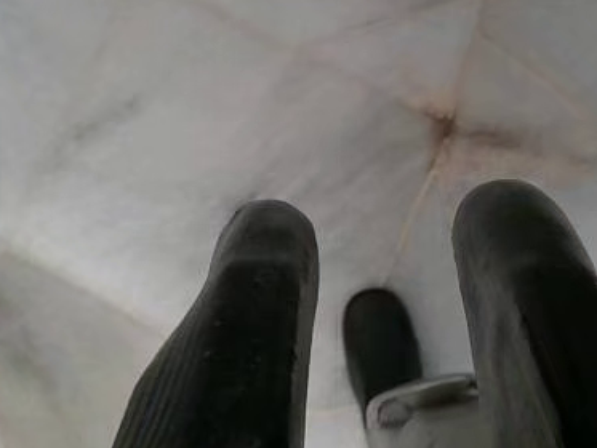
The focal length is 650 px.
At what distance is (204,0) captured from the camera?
2.198ft

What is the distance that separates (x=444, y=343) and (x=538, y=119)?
9.56 inches

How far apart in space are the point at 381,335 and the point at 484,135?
0.221 metres

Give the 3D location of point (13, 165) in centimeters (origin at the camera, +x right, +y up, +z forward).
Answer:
(-30.0, 6.3, 69.5)

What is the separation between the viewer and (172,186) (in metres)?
0.669

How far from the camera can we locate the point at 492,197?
9.6 cm

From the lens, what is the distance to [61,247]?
68.7 centimetres

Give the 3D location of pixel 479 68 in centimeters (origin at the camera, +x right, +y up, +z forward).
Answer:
(18.3, 15.9, 63.5)

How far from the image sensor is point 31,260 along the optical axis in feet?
2.267

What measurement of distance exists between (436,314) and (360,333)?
7.8 cm

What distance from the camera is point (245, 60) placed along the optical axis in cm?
66.0

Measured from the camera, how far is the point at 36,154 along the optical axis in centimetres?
69.2

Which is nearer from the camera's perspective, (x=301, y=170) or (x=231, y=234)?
(x=231, y=234)

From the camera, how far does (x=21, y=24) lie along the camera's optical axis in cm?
69.6

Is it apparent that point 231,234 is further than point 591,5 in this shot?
No

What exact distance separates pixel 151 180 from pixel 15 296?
18.9cm

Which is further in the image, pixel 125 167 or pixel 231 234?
pixel 125 167

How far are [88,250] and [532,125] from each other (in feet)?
1.546

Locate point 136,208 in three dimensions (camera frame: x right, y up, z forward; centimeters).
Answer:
(-16.6, 1.7, 67.5)

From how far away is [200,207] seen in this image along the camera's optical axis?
2.179 ft

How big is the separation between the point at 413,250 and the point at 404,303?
5.3 centimetres
